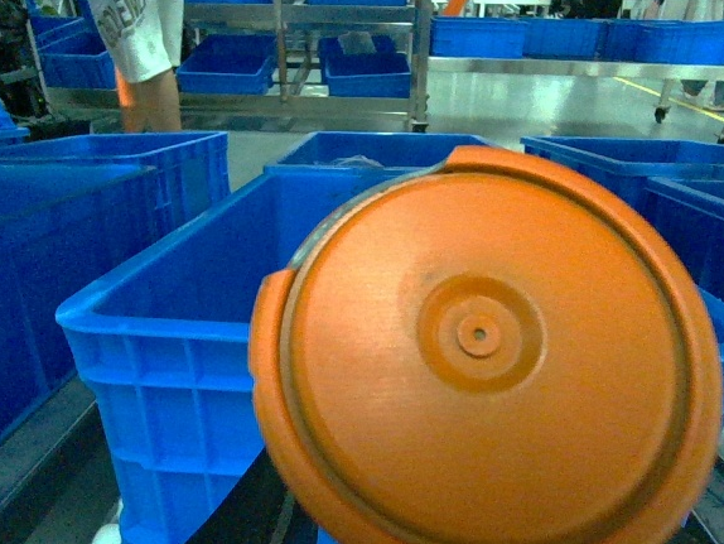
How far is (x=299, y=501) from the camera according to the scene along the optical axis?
0.069 m

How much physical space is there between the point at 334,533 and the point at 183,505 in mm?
226

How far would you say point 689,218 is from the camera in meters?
0.545

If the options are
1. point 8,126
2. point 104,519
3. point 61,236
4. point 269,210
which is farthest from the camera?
point 8,126

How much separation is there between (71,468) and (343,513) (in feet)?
1.245

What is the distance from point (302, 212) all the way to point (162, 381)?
430 millimetres

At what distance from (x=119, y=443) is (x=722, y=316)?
0.310 meters

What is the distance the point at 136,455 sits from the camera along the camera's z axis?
0.817 feet

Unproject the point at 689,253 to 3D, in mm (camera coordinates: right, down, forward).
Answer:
(358, -20, 549)

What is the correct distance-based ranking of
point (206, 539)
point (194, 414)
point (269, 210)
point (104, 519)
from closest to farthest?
point (206, 539), point (194, 414), point (104, 519), point (269, 210)

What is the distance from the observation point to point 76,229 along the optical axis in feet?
1.597

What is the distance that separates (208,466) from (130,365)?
6.3 centimetres

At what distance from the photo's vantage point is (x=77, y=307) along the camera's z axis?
0.763ft

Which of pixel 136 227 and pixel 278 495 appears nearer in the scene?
pixel 278 495

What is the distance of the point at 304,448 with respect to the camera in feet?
0.227

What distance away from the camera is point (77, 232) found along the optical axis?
0.487 metres

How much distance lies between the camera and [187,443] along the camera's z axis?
0.241 meters

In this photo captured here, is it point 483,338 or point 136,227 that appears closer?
point 483,338

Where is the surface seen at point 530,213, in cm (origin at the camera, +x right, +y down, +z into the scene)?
(2.2, -0.7, 6.5)

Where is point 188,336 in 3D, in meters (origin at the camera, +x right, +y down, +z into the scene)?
(-0.073, 0.027, 0.212)

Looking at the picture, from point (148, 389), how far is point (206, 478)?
0.054 metres

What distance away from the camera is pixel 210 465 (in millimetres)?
242

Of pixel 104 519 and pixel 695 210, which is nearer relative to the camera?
pixel 104 519
